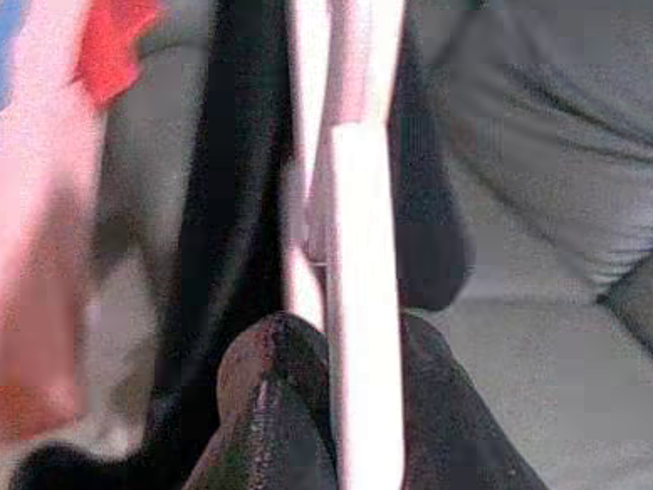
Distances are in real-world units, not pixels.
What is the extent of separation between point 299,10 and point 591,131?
2.887ft

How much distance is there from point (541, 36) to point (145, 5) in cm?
54.2

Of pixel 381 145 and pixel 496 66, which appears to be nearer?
pixel 381 145

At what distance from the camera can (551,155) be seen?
92.5cm

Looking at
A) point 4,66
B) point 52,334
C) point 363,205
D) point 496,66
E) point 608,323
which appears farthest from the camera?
point 496,66

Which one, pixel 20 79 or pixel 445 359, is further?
pixel 20 79

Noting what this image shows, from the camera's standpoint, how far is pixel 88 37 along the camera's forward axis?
24.63 inches

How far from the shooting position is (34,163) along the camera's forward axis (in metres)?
0.581

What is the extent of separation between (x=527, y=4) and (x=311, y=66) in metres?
0.986

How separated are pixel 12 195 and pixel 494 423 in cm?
56.6

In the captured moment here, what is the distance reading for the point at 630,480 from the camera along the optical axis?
598 millimetres

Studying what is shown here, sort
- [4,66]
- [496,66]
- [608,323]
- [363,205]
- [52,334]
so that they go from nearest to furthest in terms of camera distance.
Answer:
[363,205]
[4,66]
[52,334]
[608,323]
[496,66]

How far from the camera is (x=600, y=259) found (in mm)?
878

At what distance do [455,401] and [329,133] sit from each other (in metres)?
0.031

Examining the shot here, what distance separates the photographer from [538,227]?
2.998 ft

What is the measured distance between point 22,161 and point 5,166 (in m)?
0.021

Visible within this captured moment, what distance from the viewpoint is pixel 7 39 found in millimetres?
531

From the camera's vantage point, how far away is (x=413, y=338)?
77 mm

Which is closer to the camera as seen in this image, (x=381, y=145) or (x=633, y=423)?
(x=381, y=145)

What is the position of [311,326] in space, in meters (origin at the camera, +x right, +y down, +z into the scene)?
(-0.002, 0.010, 0.086)

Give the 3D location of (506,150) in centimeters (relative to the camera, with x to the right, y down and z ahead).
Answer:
(24.5, -12.8, 96.1)

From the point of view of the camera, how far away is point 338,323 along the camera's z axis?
6.7 cm

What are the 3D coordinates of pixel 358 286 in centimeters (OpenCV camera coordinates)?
(0.3, 0.4, 6.7)
